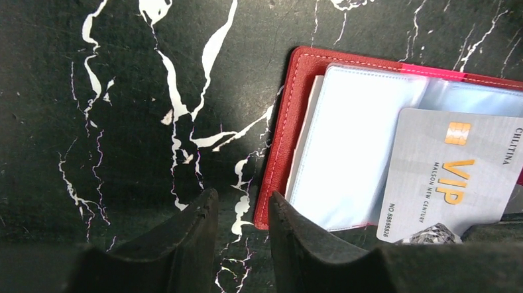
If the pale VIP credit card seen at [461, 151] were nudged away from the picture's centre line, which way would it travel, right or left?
right
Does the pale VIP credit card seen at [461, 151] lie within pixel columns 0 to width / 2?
no
